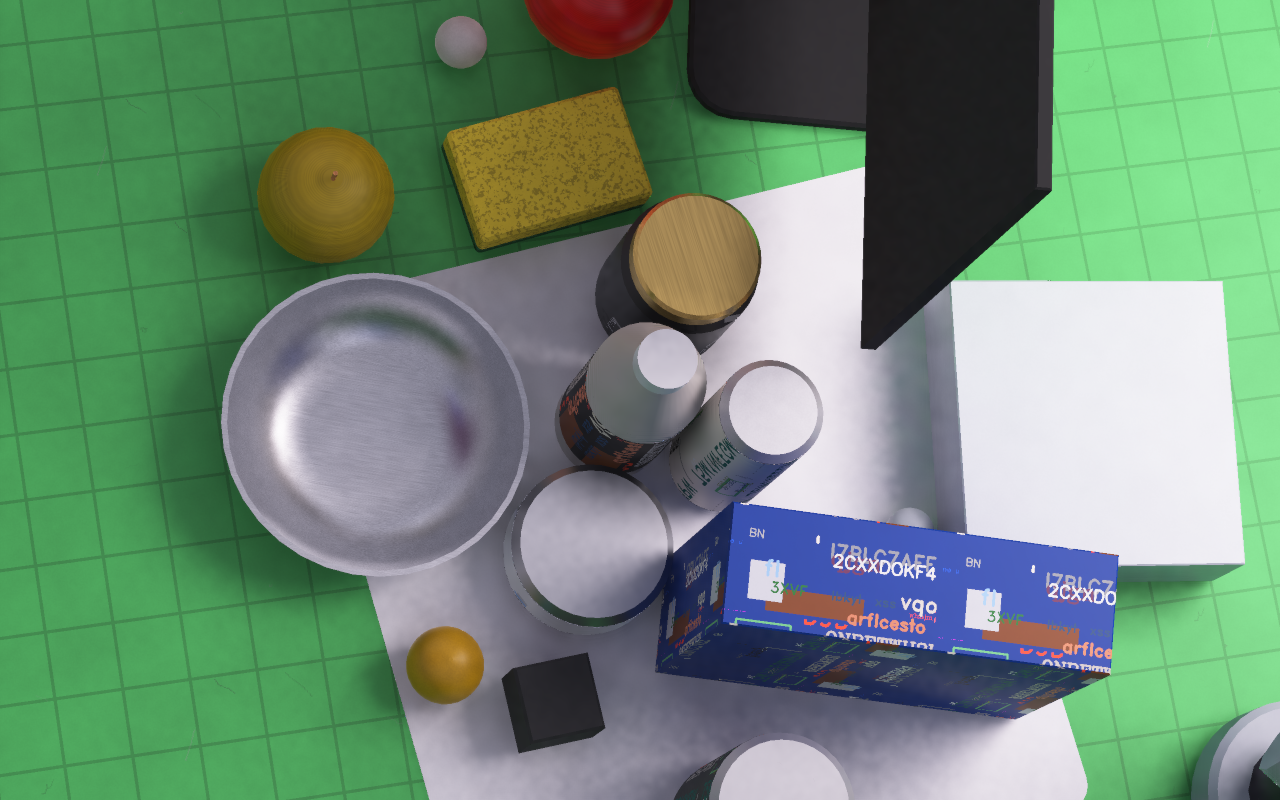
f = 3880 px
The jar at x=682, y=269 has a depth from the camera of 2.0 meters.
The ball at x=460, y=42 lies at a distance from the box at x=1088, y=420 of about 0.4 meters.
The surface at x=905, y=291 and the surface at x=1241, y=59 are 0.3 meters apart.
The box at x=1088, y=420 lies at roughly 2.0 meters from the camera.
